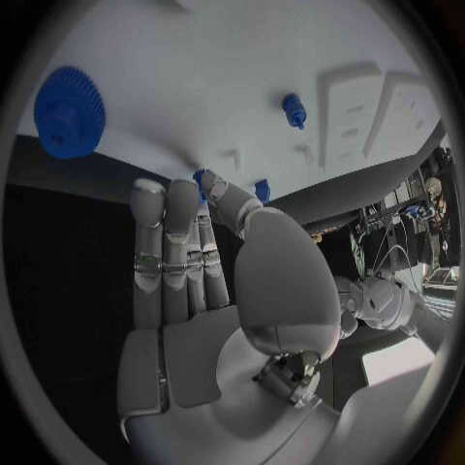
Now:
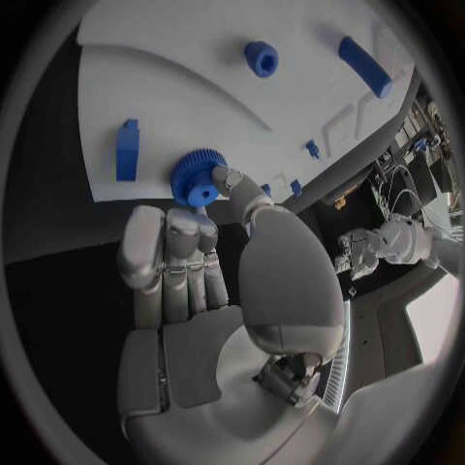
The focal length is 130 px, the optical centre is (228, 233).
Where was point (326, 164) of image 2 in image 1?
[315, 176]
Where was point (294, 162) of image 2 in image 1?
[260, 136]
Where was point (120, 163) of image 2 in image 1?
moved
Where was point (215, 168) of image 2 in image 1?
moved
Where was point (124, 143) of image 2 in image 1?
moved
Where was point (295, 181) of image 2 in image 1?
[263, 181]
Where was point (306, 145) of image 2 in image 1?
[283, 103]
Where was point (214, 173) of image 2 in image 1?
moved
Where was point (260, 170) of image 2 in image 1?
[184, 124]
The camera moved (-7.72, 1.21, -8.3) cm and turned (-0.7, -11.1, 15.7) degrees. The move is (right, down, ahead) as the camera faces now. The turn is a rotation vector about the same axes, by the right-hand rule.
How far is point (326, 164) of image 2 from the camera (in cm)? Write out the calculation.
In image 1: (315, 176)
Lens distortion: too large to triangulate
Depth ~ 22.4 cm
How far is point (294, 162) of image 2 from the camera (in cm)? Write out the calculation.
In image 1: (260, 136)
Lens distortion: too large to triangulate
Depth ~ 17.9 cm
